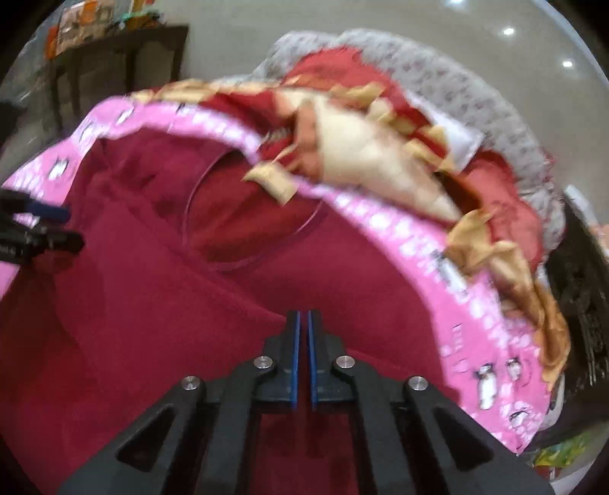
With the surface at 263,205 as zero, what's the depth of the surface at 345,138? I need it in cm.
3.3 centimetres
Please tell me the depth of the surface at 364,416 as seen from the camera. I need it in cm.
5.1 centimetres
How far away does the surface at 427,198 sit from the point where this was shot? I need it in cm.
22.9 centimetres
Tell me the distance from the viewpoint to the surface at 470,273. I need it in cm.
20.4 centimetres
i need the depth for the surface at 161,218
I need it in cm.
15.6 centimetres
